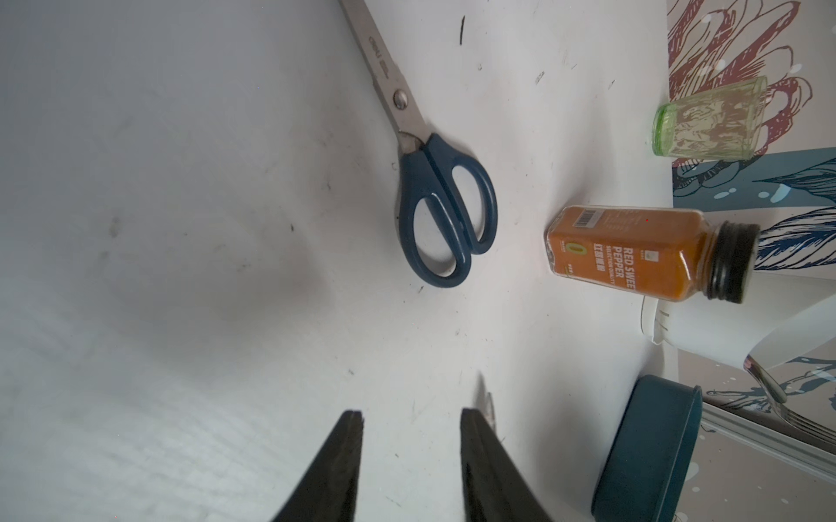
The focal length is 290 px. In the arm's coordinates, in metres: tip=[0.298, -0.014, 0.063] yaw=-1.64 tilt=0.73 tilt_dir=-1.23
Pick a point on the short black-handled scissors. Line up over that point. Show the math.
Short black-handled scissors: pixel (431, 158)
Spot straight below the gripper: (341, 354)
Offset right in the image ≈ 0.047 m
Offset up in the image ≈ 0.083 m
Image right, in the arm's axes = (cos(yaw), sin(yaw)) = (cos(-1.64), sin(-1.64)) = (-0.069, -0.998)
Image up, in the arm's axes = (-sin(yaw), cos(yaw)) = (0.998, -0.069)
Move = offset right × image right + offset up × image up = 0.047 × (-0.069, -0.998) + 0.083 × (0.998, -0.069) = (0.080, -0.053) m
New position = tip + move = (0.298, -0.014) + (0.080, -0.053) = (0.378, -0.067) m
Length of the move = √(0.080² + (-0.053)²) = 0.096 m
Already lined up (within 0.02 m)? 0.096 ≥ 0.02, so no
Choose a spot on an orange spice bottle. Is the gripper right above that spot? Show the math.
Orange spice bottle: pixel (657, 252)
Spot straight below the gripper: (341, 354)
Offset right in the image ≈ 0.166 m
Offset up in the image ≈ 0.036 m
Image right, in the arm's axes = (cos(yaw), sin(yaw)) = (cos(-1.64), sin(-1.64)) = (-0.069, -0.998)
Image up, in the arm's axes = (-sin(yaw), cos(yaw)) = (0.998, -0.069)
Move = offset right × image right + offset up × image up = 0.166 × (-0.069, -0.998) + 0.036 × (0.998, -0.069) = (0.024, -0.168) m
New position = tip + move = (0.298, -0.014) + (0.024, -0.168) = (0.322, -0.182) m
Length of the move = √(0.024² + (-0.168)²) = 0.170 m
Lined up (within 0.02 m)? 0.170 ≥ 0.02, so no
